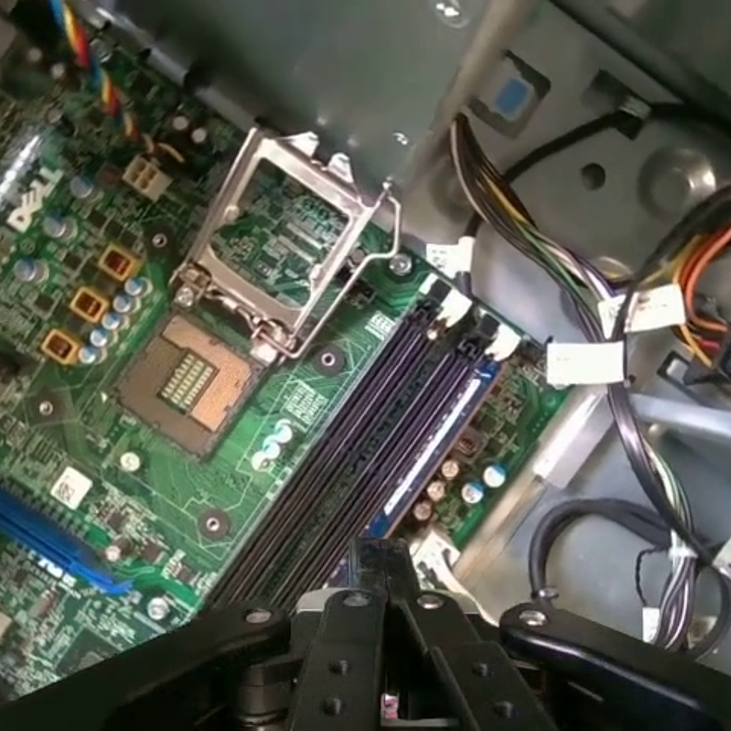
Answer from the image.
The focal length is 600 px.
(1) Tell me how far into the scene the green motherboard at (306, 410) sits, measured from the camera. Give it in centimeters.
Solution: 22.3 cm or so.
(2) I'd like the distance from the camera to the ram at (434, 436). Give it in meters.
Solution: Approximately 0.210 m.
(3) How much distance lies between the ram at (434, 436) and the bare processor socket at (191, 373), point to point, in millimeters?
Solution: Roughly 91 mm in a straight line.
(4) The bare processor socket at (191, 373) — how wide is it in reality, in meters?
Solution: Probably around 0.039 m.
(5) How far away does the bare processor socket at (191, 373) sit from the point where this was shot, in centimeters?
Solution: It's 22.1 cm away.
